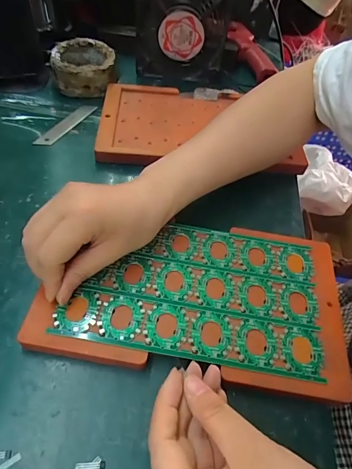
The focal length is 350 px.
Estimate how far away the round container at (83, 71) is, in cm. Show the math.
Edges: (51, 67), (116, 67)
Physical size: about 8.7 cm
Size in the image = 116 - 51 = 65 px
Depth = focal length * physical size / size in the image = 350 * 8.7 / 65 = 46.8 cm
